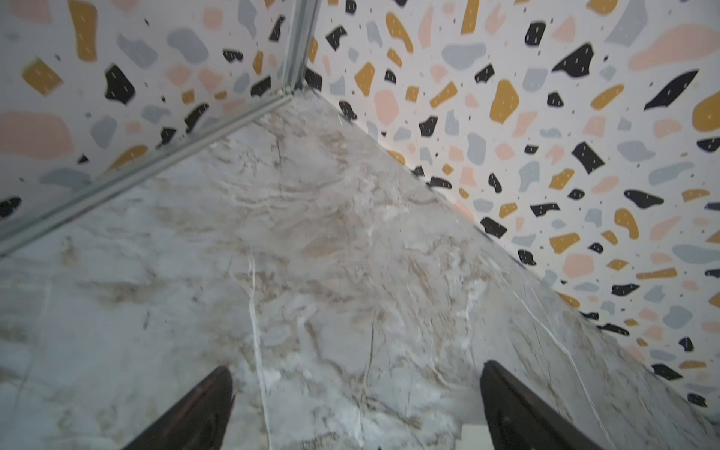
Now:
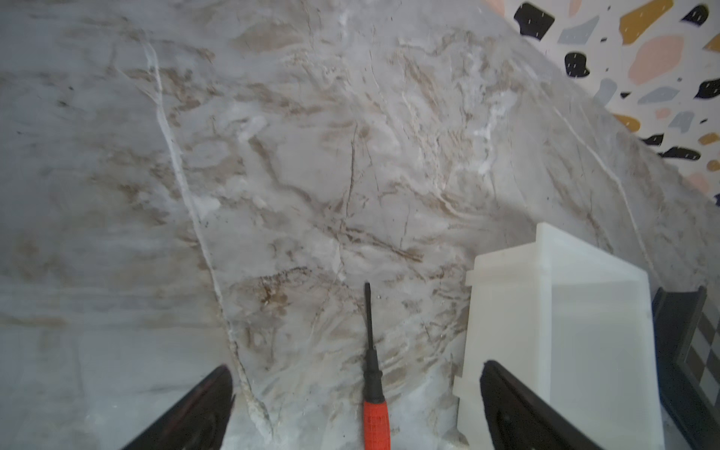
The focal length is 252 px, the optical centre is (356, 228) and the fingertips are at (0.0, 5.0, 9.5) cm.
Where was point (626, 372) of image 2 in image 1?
out of view
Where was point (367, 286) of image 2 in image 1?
out of view
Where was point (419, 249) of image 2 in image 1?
[419, 417]
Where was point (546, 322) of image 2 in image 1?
out of view
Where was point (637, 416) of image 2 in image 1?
out of view
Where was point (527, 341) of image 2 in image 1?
out of view
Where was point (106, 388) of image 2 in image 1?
out of view
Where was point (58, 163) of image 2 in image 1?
[184, 343]
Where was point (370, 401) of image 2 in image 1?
out of view
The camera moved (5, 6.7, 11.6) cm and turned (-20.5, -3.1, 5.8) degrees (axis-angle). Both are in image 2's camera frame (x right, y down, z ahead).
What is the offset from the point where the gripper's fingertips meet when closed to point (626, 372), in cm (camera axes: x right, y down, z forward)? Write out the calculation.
Match in image 1: out of view, so can't triangulate
Depth by eye ≈ 19.6 cm
Right of the camera ≈ 21.1 cm
Down from the camera ≈ 10.4 cm
Offset = (right, down, depth) − fingertips = (21.1, 10.4, 19.6) − (0.0, 5.0, 9.5) = (21.1, 5.4, 10.1) cm
Would the fingertips close on that exact spot? no
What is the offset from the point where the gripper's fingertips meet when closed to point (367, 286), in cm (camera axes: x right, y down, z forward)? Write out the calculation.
Match in image 1: out of view, so can't triangulate
Depth by eye ≈ 21.5 cm
Right of the camera ≈ 0.9 cm
Down from the camera ≈ 4.6 cm
Offset = (right, down, depth) − fingertips = (0.9, 4.6, 21.5) − (0.0, 5.0, 9.5) = (0.9, -0.4, 12.0) cm
Would the fingertips close on that exact spot? no
